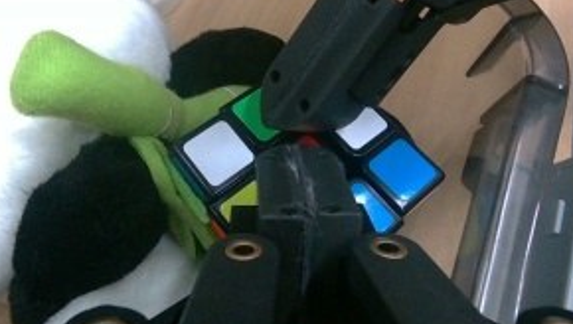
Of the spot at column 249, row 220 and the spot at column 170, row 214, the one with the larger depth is the spot at column 170, row 214.
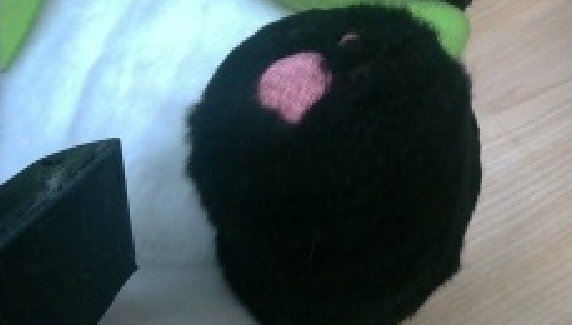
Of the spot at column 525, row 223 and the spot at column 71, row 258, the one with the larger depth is the spot at column 525, row 223.
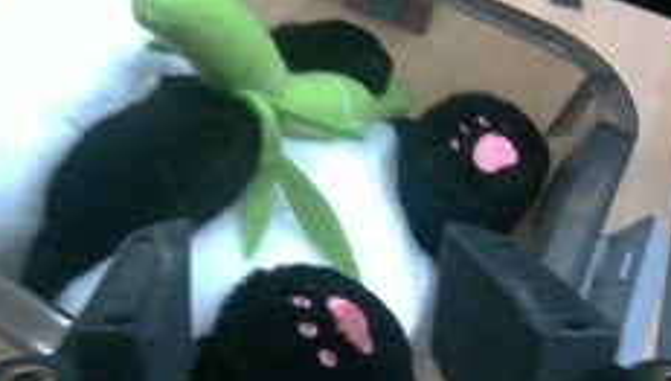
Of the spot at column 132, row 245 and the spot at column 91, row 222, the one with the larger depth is the spot at column 91, row 222.
